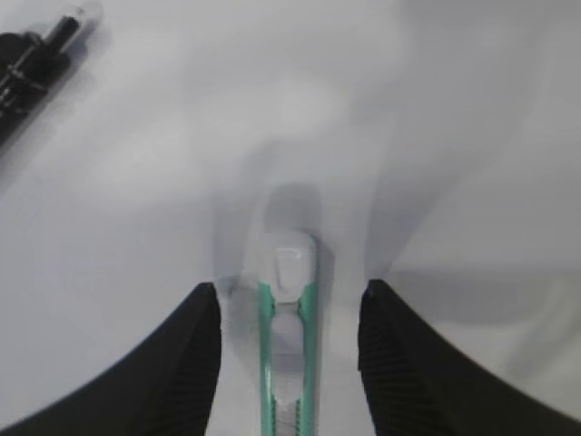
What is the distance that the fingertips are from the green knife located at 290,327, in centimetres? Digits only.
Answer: 0.9
